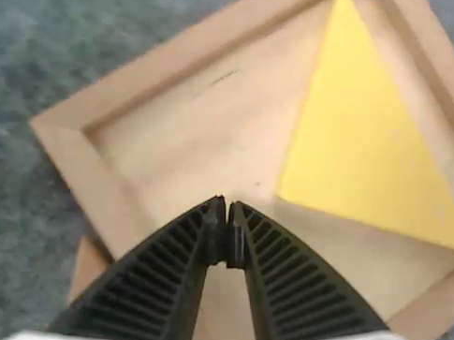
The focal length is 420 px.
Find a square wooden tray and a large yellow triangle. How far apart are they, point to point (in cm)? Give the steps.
Square wooden tray: pixel (204, 36), depth ≈ 13.8 cm
Large yellow triangle: pixel (372, 145), depth ≈ 14.8 cm
Offset in the image plane ≈ 6.7 cm
Depth offset = 14.8 − 13.8 = 1.0 cm
Distance = √(offset in the image plane² + depth offset²) = √(6.7² + 1.0²) = 6.8 cm
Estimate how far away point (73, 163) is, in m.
0.13
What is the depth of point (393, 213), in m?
0.15
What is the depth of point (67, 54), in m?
0.14
